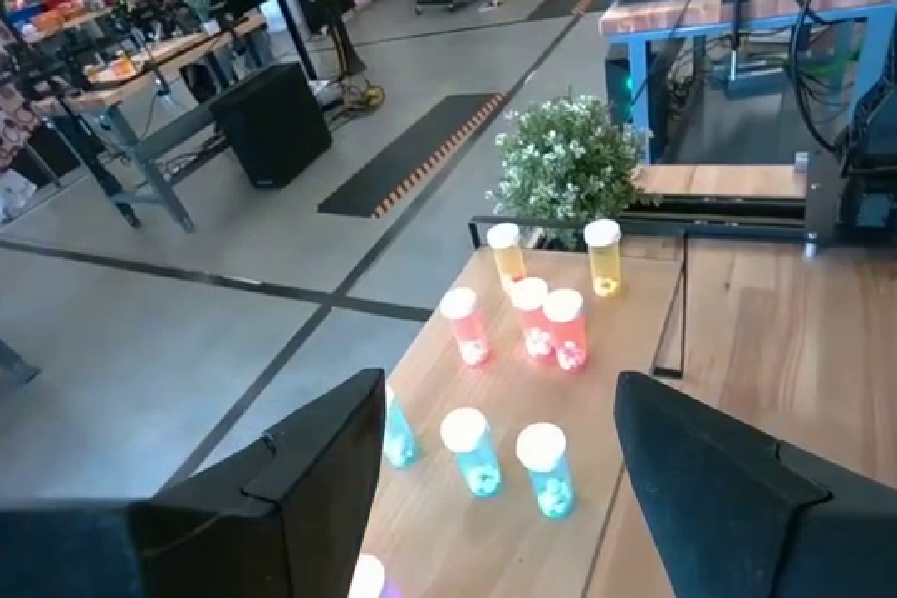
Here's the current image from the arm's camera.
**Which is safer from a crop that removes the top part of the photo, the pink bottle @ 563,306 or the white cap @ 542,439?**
The white cap.

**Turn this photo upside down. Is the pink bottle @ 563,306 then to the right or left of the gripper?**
Left.

